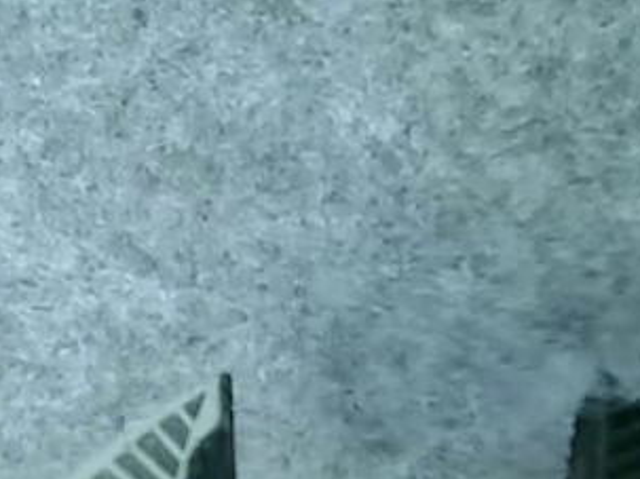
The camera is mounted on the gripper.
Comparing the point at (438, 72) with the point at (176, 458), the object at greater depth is the point at (438, 72).
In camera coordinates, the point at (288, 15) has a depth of 14cm.
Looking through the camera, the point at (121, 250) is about 15cm away.
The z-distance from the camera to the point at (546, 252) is 15cm.
